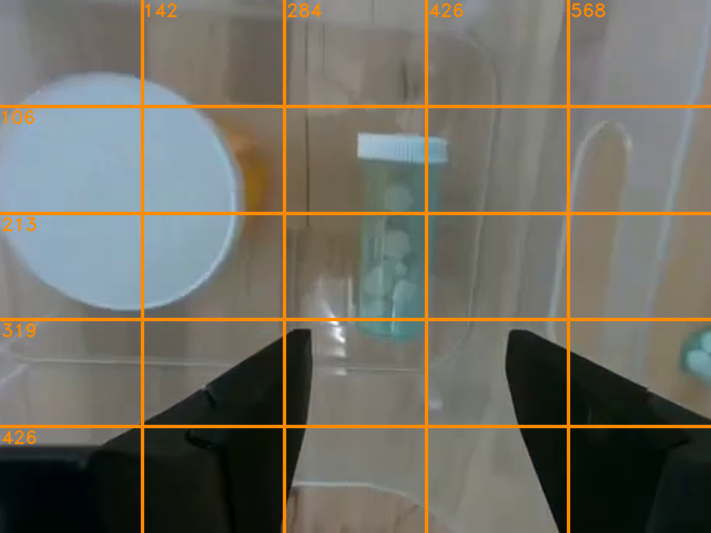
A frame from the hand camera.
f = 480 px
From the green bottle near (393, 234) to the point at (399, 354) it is 5 centimeters.
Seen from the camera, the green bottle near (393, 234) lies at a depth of 17 centimeters.
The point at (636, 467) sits 6 centimeters from the camera.
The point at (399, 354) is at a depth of 19 centimeters.
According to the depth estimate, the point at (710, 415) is 20 centimeters from the camera.
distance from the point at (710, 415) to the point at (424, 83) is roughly 19 centimeters
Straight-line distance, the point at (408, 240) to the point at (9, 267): 14 centimeters.
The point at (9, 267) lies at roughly 17 centimeters from the camera.
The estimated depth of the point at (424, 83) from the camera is 16 centimeters.
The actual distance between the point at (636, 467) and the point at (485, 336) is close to 13 centimeters.
